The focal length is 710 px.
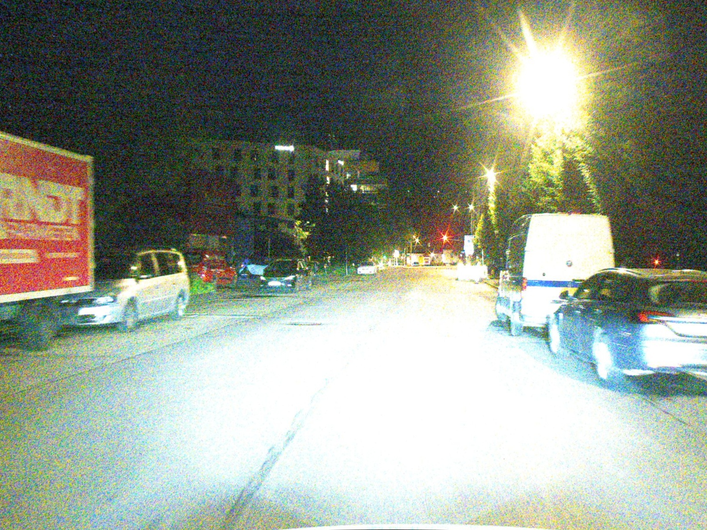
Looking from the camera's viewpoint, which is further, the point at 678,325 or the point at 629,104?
the point at 629,104

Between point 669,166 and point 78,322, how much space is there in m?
13.8

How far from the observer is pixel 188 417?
7038mm

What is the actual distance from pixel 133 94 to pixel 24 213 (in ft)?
28.8

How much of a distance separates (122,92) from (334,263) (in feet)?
189

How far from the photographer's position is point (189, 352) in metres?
12.0

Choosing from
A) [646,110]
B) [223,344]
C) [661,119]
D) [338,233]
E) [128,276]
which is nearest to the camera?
[223,344]

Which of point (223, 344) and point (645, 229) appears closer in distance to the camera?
point (223, 344)

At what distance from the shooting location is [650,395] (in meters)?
8.55

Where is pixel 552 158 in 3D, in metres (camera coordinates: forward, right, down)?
(31.08, 8.77, -4.47)

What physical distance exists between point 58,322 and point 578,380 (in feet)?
27.9

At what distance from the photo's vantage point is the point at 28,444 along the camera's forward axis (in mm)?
6123

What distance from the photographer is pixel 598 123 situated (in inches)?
875

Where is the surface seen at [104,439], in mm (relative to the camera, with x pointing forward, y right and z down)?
(6236, -2130, 1426)

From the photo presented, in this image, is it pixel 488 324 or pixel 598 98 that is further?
pixel 598 98

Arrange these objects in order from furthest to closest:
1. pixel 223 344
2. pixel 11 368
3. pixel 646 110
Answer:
pixel 646 110
pixel 223 344
pixel 11 368

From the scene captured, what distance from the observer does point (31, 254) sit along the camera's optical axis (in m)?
11.3

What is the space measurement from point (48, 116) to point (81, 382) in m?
9.13

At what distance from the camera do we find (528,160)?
36773 millimetres

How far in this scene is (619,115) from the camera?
22.1m

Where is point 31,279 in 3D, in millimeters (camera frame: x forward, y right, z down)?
(11301, -4987, 216)

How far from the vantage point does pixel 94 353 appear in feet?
38.7

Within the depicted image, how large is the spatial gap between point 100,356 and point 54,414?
4458mm
